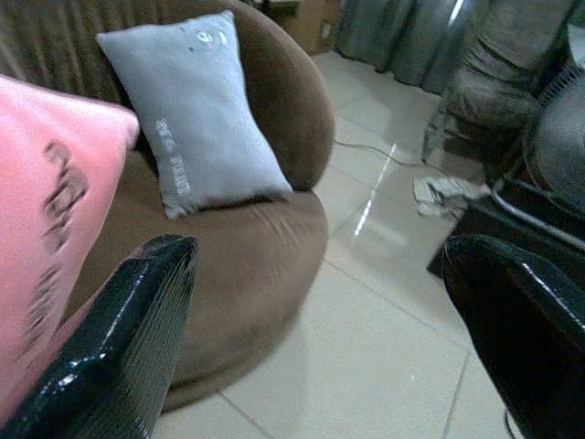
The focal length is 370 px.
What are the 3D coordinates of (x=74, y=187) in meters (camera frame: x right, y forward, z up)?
(-0.149, 0.260, 0.020)

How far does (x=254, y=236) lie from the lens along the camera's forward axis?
0.708m

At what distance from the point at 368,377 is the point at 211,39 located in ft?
2.839

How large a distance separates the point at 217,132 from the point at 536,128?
0.903 metres

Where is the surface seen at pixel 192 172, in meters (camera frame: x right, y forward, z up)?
(-0.176, 0.676, 0.080)

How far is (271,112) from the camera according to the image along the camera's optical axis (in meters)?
0.825

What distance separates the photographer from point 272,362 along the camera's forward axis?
926 millimetres

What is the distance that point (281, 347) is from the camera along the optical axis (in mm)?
962

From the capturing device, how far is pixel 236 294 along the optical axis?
2.051 ft

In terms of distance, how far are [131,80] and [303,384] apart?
0.774 meters

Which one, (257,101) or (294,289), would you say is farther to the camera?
(257,101)

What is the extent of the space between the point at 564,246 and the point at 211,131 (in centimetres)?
96.5

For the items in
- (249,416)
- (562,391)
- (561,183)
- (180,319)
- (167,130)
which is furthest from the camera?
(561,183)

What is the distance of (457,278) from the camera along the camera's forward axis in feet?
0.312

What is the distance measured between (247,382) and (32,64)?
0.803 metres

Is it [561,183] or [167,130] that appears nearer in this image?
[167,130]

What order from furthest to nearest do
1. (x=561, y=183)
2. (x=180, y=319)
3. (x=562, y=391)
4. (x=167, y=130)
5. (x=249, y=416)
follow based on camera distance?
(x=561, y=183)
(x=249, y=416)
(x=167, y=130)
(x=180, y=319)
(x=562, y=391)

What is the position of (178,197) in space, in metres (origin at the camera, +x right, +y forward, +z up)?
(-0.201, 0.677, 0.035)

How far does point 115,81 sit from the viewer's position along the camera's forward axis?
2.615 ft

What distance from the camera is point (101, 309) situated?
0.062 metres

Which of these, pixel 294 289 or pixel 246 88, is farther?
pixel 246 88

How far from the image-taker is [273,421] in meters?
0.829

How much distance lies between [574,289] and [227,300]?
581 mm
